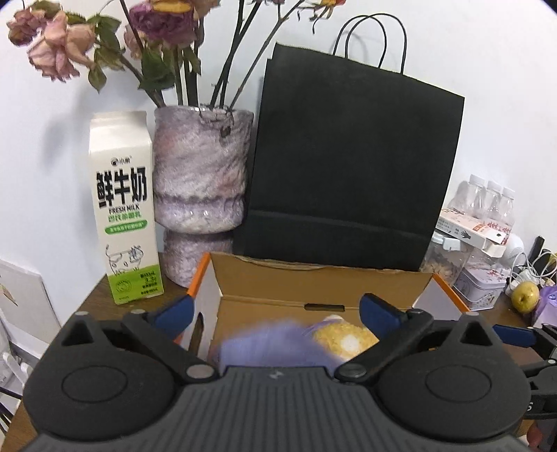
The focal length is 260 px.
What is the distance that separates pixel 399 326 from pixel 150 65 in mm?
316

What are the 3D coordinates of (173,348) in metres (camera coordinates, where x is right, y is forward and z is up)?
(-0.031, 0.068, -0.035)

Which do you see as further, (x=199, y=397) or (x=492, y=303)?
(x=492, y=303)

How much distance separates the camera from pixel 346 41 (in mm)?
310

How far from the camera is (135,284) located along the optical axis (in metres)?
0.291

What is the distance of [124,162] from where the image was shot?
23.1 centimetres

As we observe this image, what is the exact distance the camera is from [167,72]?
0.227 metres

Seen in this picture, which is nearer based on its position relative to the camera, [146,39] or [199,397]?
[199,397]

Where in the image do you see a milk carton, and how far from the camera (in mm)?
(122, 209), 248 mm

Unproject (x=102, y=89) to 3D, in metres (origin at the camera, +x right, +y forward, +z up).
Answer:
(-0.303, 0.323, 0.246)

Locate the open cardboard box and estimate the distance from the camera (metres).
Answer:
(313, 268), 0.321 metres

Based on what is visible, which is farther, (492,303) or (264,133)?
(492,303)

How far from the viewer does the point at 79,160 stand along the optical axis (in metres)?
0.370

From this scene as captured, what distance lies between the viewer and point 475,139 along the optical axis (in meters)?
0.372

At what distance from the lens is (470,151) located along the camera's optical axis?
383mm

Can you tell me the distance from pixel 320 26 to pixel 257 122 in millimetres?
206

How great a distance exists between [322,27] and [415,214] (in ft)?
1.016

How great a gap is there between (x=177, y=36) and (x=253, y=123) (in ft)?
0.467

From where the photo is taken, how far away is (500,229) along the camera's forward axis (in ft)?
1.302

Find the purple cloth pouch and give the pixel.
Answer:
(275,344)
